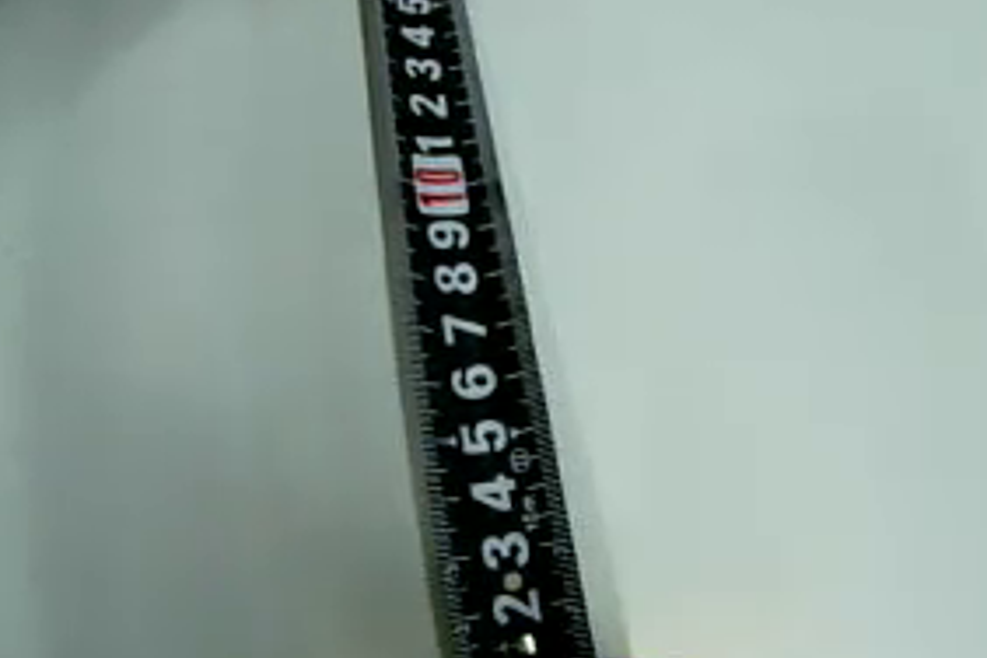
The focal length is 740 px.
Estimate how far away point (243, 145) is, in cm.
16.0
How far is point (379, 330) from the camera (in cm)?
14.7
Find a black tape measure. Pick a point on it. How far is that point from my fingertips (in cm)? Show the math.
Where the fingertips would meet: at (563, 645), depth ≈ 12.5 cm
Black tape measure: at (498, 526), depth ≈ 11.4 cm
Forward = object depth − fingertip depth = 11.4 − 12.5 = -1.1 cm
Right of the fingertips ≈ -1.1 cm
Down from the fingertips ≈ -2.7 cm
Straight-line distance = √(forward² + right² + down²) = √((-1.1)² + (-1.1)² + (-2.7)²) = 3.1 cm
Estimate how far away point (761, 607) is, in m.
0.13
